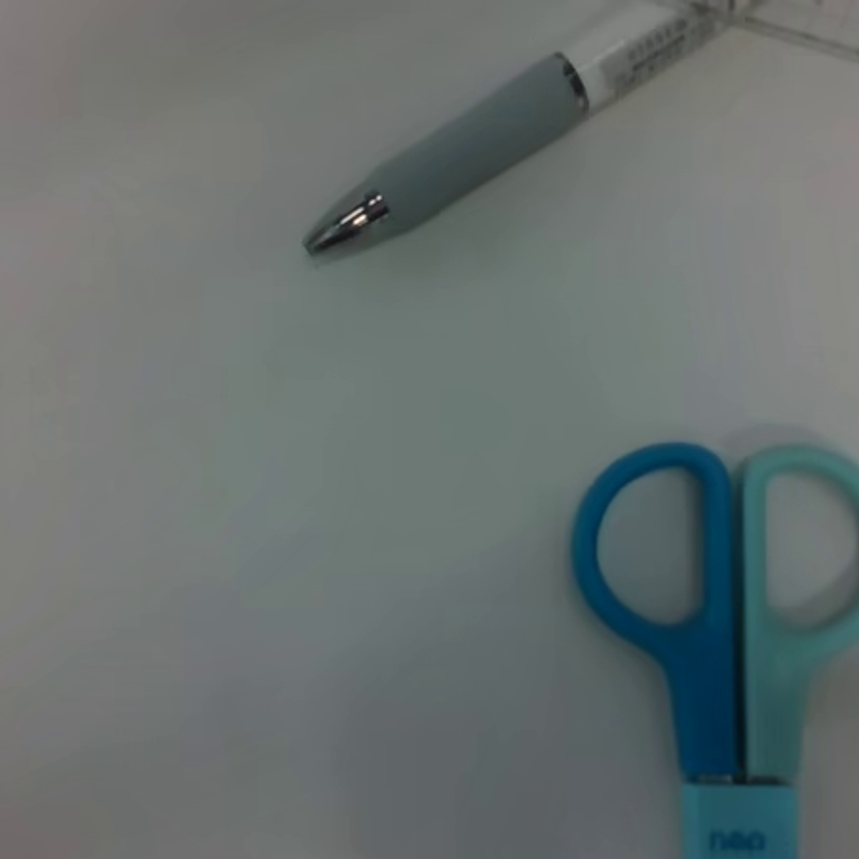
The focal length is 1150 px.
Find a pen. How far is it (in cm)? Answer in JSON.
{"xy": [641, 38], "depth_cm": 20.1}
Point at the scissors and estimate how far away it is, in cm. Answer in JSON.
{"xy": [738, 664], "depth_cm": 19.1}
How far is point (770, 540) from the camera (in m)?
0.20
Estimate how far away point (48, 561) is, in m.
0.20
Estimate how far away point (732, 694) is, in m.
0.19
